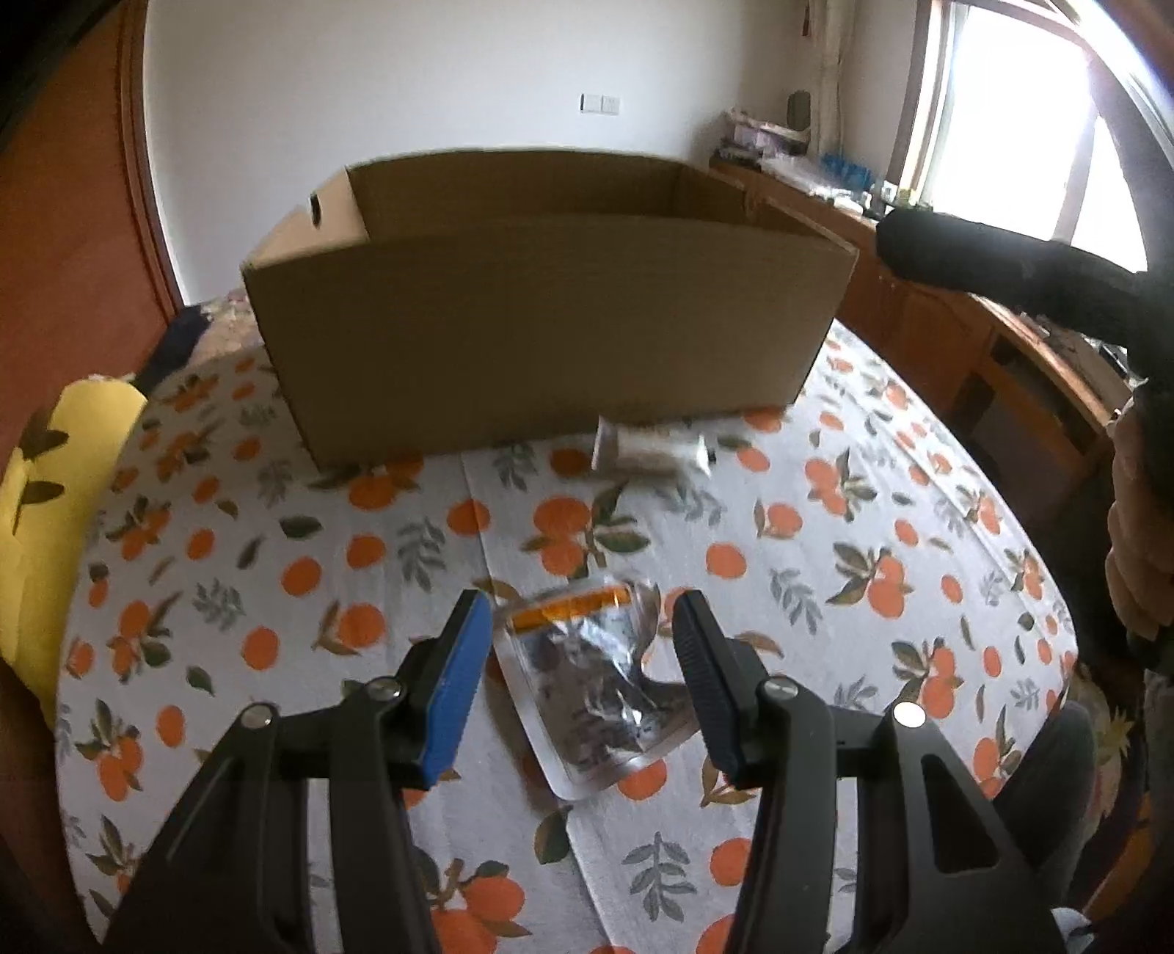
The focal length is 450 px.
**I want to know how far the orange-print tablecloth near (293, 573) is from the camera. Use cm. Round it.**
About 18 cm.

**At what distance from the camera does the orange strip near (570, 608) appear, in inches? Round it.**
7 in from the camera.

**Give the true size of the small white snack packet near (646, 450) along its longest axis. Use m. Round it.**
It comes to about 0.06 m.

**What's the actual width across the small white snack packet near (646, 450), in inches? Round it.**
1 in

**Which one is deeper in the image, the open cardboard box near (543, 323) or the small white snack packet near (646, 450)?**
The small white snack packet is deeper.

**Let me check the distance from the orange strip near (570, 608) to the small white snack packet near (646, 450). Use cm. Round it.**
Roughly 10 cm in a straight line.

